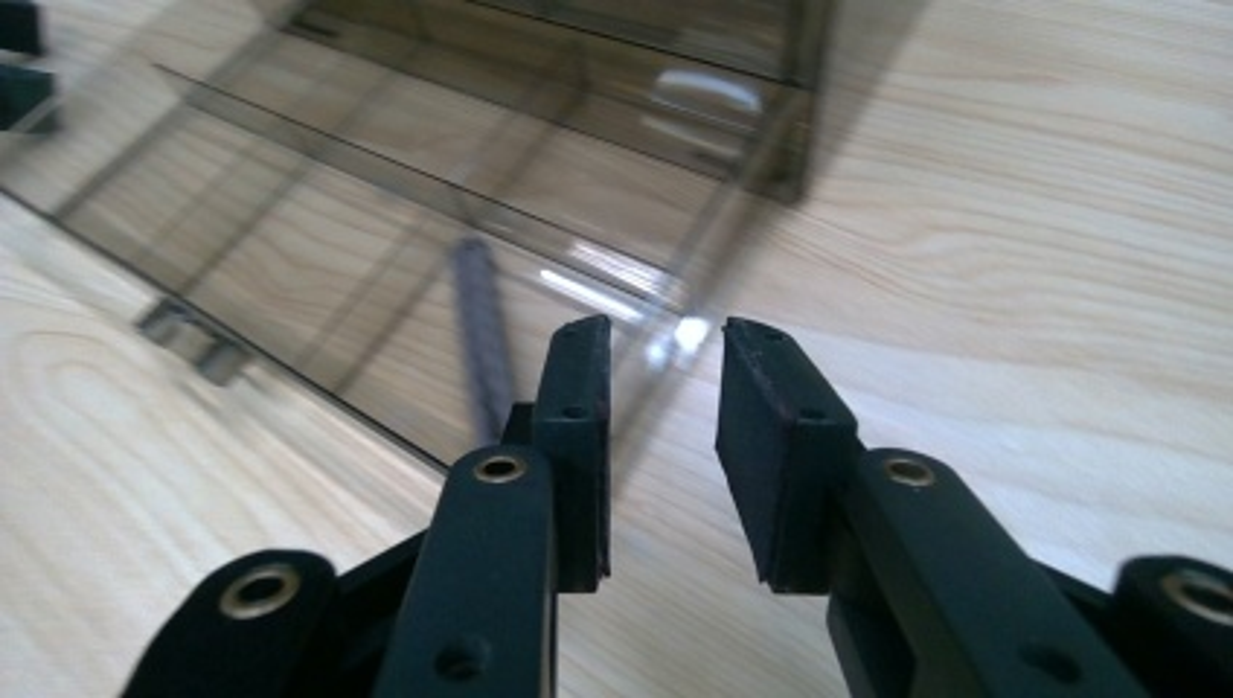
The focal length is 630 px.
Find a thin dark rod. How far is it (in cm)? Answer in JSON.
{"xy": [481, 327], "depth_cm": 16.4}
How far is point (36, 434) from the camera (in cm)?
17.6
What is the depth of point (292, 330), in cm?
18.2
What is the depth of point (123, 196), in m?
0.223
